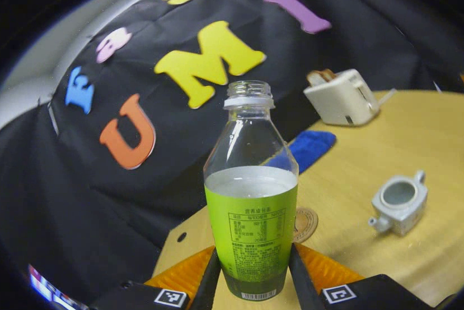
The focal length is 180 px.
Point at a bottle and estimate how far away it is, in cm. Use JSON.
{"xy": [249, 166], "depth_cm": 8.9}
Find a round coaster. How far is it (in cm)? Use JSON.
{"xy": [307, 217], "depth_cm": 28.8}
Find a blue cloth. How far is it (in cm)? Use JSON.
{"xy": [312, 144], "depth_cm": 48.4}
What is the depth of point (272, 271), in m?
0.105
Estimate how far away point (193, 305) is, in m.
0.061
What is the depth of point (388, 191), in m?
0.153
